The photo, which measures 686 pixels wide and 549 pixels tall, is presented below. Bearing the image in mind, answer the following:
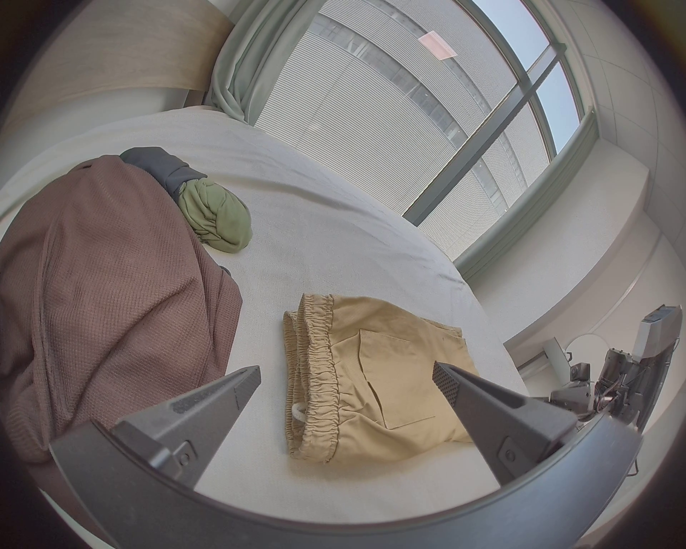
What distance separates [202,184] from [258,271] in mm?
149

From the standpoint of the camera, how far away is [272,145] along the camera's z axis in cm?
67.6

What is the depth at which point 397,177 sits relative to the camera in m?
1.209

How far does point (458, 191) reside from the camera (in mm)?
1233

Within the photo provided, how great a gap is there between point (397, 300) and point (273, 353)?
11.49 inches

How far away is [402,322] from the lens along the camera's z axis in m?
0.282

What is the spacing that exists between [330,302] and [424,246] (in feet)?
3.245

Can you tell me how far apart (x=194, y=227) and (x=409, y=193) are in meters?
1.447

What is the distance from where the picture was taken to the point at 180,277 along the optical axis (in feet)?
0.432

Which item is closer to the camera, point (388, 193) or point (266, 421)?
point (266, 421)

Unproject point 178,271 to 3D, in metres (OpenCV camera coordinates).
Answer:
(-0.150, -0.003, 0.133)

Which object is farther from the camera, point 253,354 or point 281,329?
point 281,329

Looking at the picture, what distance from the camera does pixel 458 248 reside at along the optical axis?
5.305ft

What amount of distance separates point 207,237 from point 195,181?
3.46 inches

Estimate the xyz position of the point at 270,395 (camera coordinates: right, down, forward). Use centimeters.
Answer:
(-6.9, 11.3, 14.8)

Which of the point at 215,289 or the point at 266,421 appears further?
the point at 215,289

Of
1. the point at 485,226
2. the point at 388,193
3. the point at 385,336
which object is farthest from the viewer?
the point at 485,226

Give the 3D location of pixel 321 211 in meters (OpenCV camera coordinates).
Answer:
(-0.057, -0.169, 0.470)

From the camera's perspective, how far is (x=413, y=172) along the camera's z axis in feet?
3.937

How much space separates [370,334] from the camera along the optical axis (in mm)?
234

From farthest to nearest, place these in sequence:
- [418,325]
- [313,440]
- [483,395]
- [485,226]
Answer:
[485,226] → [418,325] → [313,440] → [483,395]

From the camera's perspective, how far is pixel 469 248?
1.549 meters

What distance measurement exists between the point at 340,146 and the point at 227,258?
111.8 cm
